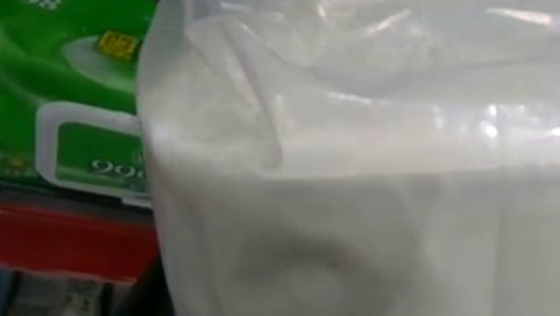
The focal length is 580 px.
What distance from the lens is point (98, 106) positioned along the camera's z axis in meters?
0.243

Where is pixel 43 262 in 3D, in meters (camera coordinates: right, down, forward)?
(-0.119, 0.054, 0.309)

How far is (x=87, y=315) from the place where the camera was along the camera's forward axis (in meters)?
0.644

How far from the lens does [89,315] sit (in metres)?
0.643

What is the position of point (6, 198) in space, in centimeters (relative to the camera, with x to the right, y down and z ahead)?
(-13.0, 2.1, 29.7)

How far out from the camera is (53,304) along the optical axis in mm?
639

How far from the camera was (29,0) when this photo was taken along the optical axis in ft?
0.810

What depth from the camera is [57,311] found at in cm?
63.7

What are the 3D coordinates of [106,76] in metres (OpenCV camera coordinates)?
(-0.066, -0.031, 0.237)

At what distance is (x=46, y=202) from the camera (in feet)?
0.971

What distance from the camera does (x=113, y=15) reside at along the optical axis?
0.831ft

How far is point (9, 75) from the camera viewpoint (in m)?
0.239
